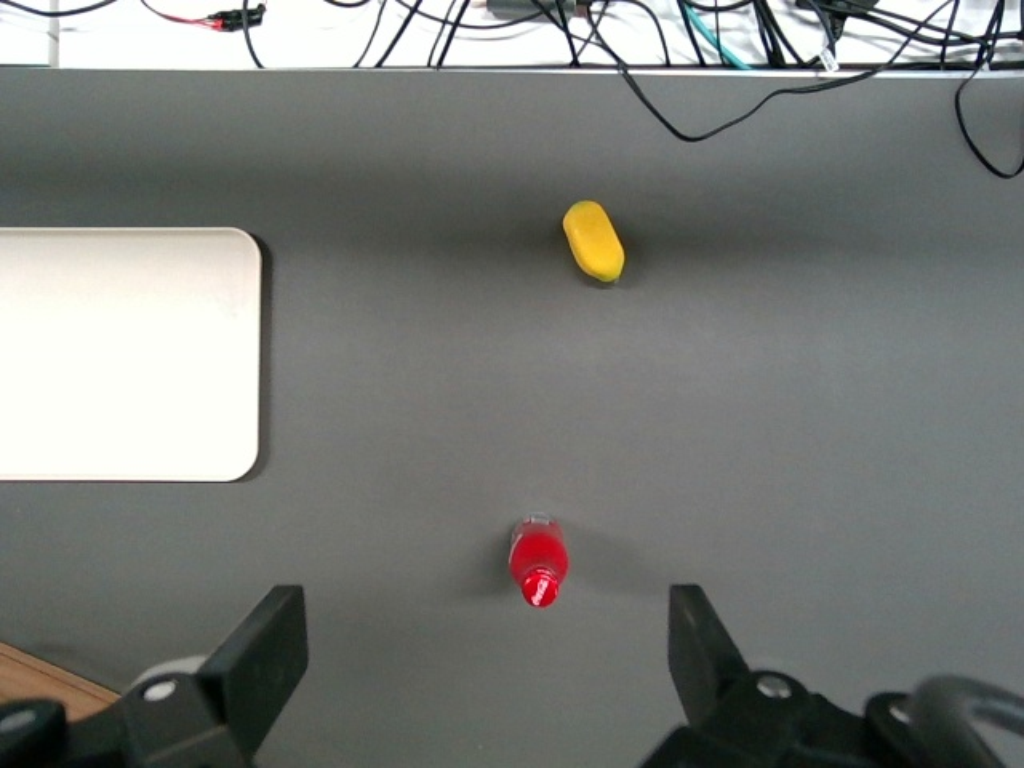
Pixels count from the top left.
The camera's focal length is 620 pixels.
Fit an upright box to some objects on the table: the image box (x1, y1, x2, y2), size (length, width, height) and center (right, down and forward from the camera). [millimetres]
- red bottle: [509, 515, 570, 608], [47, 32, 196], [22, 150, 548] mm

